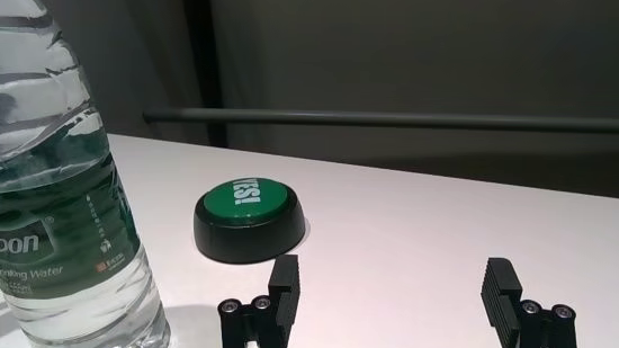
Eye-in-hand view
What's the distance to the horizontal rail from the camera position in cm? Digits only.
73.9
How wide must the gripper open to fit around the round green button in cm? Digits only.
8.3
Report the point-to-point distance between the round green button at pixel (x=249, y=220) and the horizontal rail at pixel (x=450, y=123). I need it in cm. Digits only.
50.4
